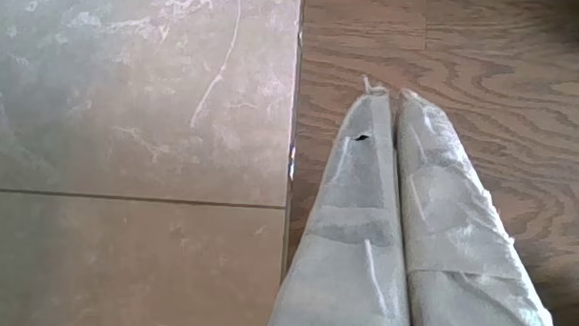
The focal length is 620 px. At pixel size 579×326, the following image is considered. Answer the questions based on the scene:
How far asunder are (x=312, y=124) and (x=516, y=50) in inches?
8.95

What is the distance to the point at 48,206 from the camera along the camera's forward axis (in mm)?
644

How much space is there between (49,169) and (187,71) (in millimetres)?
172

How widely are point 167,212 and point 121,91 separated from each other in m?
0.134

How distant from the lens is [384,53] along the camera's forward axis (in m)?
0.637

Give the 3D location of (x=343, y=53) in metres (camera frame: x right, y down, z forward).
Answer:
(0.059, -0.115, 0.640)

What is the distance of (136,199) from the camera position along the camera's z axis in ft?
2.092

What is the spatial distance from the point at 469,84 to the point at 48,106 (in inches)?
17.22

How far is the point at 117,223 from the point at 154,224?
38 millimetres

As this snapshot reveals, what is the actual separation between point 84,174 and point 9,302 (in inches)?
5.78

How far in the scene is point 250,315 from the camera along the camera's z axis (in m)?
0.618

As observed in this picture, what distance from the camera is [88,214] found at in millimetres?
640

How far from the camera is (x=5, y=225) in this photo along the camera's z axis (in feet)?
2.124

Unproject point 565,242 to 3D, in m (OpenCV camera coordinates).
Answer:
(0.282, 0.081, 0.607)

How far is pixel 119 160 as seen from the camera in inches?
25.29

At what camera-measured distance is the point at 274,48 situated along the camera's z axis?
645mm

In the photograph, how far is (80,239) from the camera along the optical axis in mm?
639

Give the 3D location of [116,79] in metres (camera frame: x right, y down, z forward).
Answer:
(-0.177, -0.087, 0.651)
